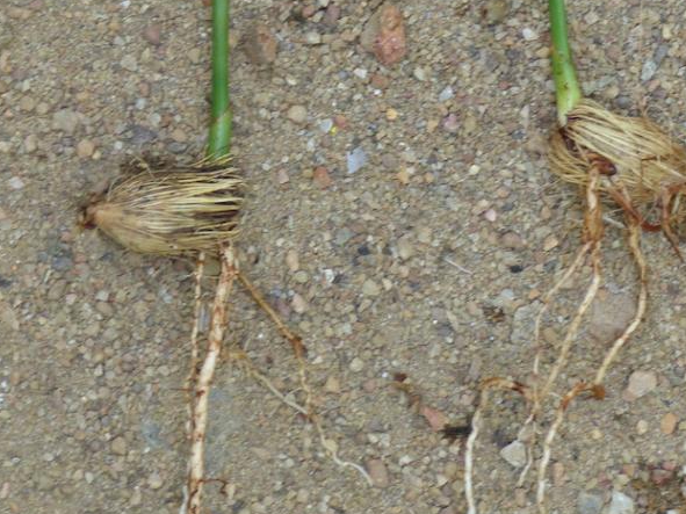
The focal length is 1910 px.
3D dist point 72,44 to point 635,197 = 16 cm.
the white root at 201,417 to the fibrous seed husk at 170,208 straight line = 6 cm.
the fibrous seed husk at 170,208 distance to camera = 51 cm.
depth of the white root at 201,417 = 52 cm.
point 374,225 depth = 53 cm.
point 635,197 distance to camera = 52 cm.
